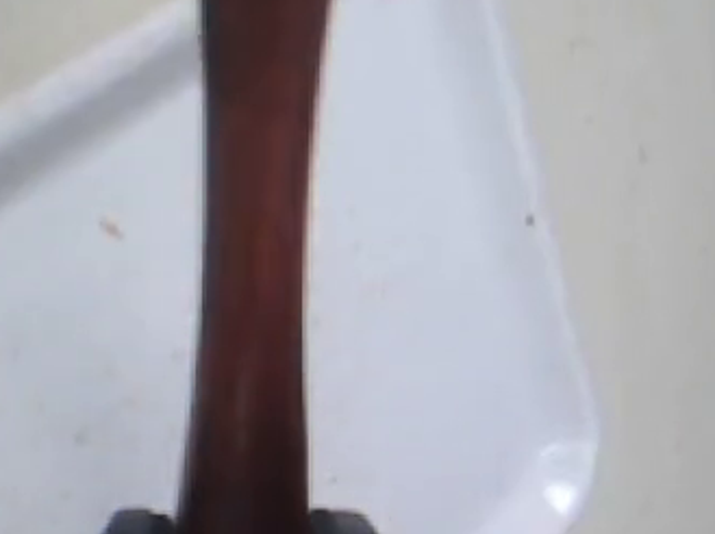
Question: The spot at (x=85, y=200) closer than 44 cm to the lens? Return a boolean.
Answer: True

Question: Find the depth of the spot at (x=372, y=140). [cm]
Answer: Roughly 23.9 cm.

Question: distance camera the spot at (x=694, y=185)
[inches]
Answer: Roughly 13.5 in.

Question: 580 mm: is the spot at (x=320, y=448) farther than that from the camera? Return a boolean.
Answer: False

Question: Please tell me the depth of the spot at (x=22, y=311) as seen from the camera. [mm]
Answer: Roughly 185 mm.

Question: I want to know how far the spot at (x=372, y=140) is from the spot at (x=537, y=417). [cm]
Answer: Roughly 10.3 cm.

